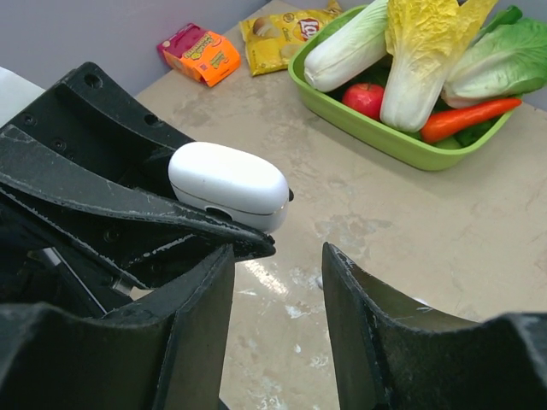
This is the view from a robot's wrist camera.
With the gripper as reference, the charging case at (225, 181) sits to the left.
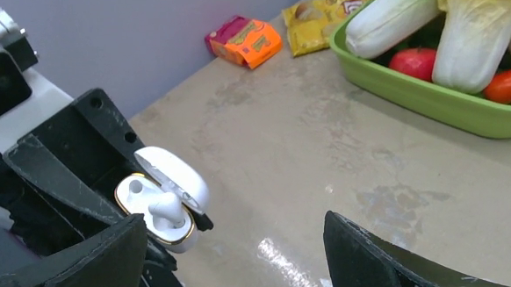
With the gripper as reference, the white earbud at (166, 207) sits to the left.
